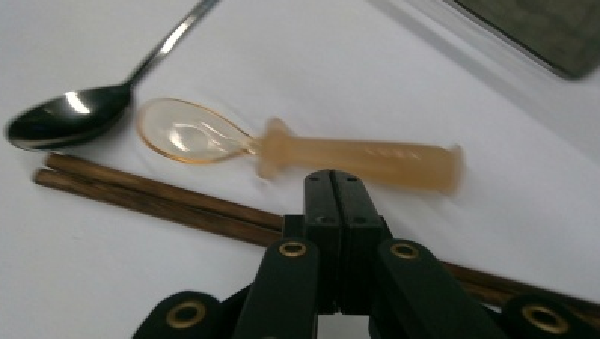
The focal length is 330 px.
Tell me if the point at (x=336, y=293) is nearer to the camera than 3 centimetres.
a) No
b) Yes
-> a) No
For the log: distance between the point at (x=572, y=256) and the metal spoon @ (x=70, y=115)?
a) 29 centimetres
b) 21 centimetres
c) 11 centimetres
d) 15 centimetres
-> b) 21 centimetres
ok so the metal spoon @ (x=70, y=115) and the point at (x=109, y=62), which one is further away from the camera in this shot
a) the point at (x=109, y=62)
b) the metal spoon @ (x=70, y=115)
-> a) the point at (x=109, y=62)
From this vantage point, how far off is the amber plastic spoon @ (x=339, y=151)?
a) 13 centimetres
b) 33 centimetres
c) 20 centimetres
d) 8 centimetres
-> a) 13 centimetres
